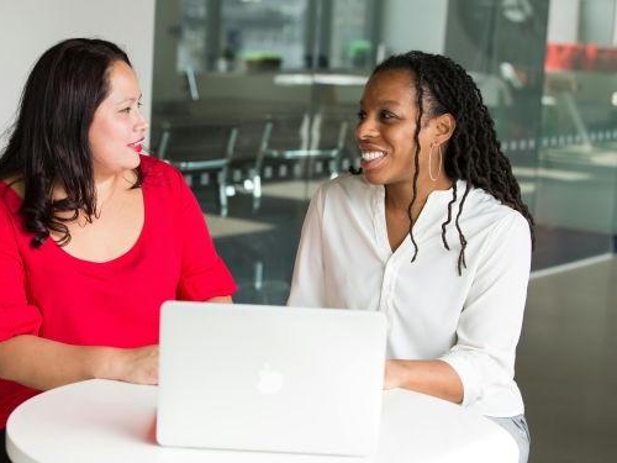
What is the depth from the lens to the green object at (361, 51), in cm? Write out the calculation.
Edges: (360, 39), (360, 68)
Actual span across the line of sight ≈ 13.5 cm
Apparent span = 68 - 39 = 29 px
Focal length ≈ 1320 px
Depth = focal length × actual span / apparent span = 1320 × 13.5 / 29 = 614.5 cm
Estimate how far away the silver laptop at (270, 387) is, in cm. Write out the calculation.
Edges: (159, 373), (383, 384)
Actual span across the line of sight ≈ 34.8 cm
Apparent span = √((383 - 159)² + (384 - 373)²) = 224 px
Depth = focal length × actual span / apparent span = 1320 × 34.8 / 224 = 205.1 cm
